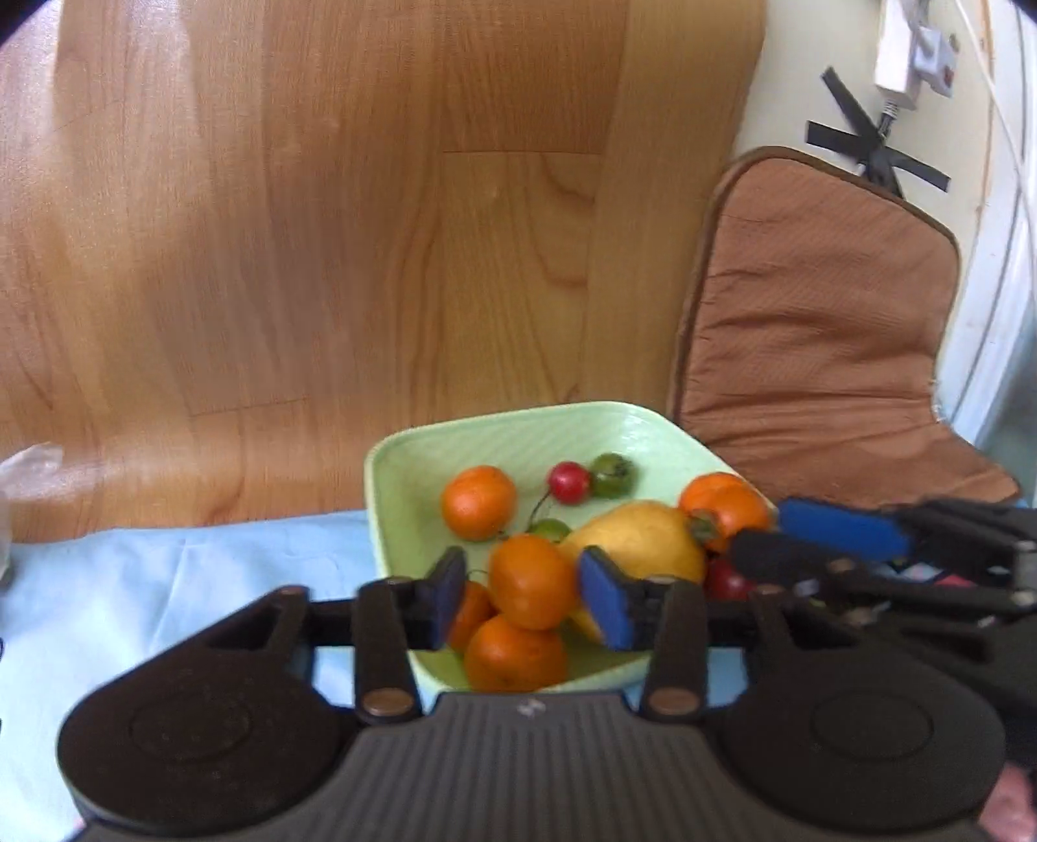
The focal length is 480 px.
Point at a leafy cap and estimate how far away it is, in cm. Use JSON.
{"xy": [703, 527], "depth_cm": 17.9}
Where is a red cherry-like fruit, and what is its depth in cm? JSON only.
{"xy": [568, 479], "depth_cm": 28.0}
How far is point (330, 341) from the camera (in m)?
0.265
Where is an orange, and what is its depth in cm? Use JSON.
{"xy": [531, 581], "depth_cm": 15.7}
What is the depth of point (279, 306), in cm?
24.0
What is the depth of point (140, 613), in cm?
18.4
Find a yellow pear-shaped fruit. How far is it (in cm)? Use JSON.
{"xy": [637, 541], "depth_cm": 17.3}
